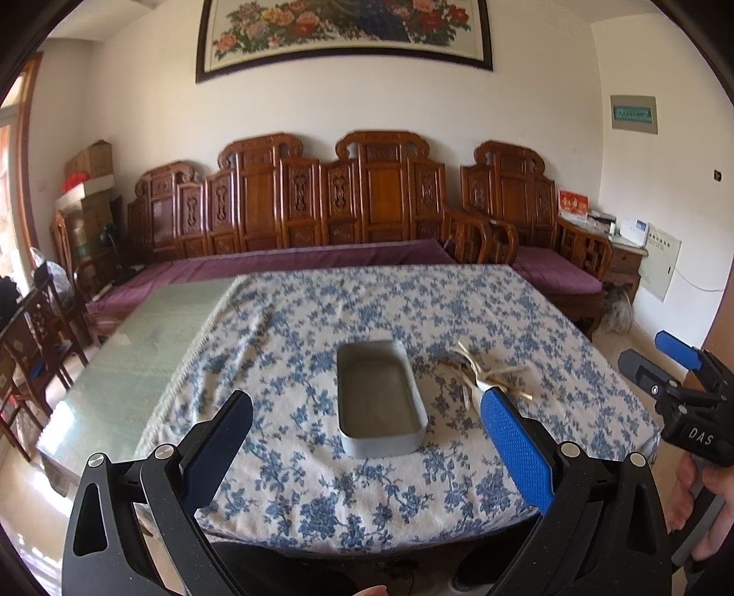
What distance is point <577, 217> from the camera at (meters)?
1.477 meters.
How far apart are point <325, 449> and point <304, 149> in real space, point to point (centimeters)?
154.4 centimeters.
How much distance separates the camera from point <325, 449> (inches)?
14.9 inches.
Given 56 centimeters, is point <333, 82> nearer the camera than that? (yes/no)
No.
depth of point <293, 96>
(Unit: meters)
1.225 meters.
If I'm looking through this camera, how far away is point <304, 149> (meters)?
1.390 meters.
